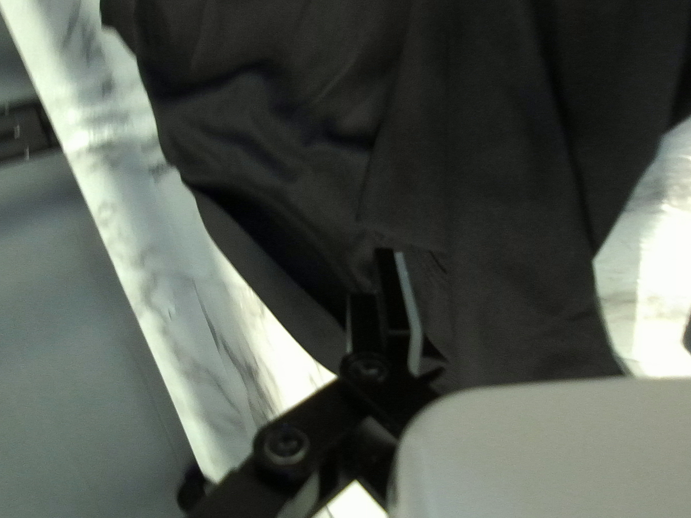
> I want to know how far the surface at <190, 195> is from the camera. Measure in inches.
15.6 in.
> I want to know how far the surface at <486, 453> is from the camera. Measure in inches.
2.7 in.
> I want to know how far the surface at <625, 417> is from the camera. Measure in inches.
2.8 in.
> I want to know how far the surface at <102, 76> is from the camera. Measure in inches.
15.9 in.
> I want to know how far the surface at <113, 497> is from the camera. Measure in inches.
23.8 in.
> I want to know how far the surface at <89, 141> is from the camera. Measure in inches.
18.5 in.
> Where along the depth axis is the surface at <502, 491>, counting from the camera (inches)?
2.5 in.
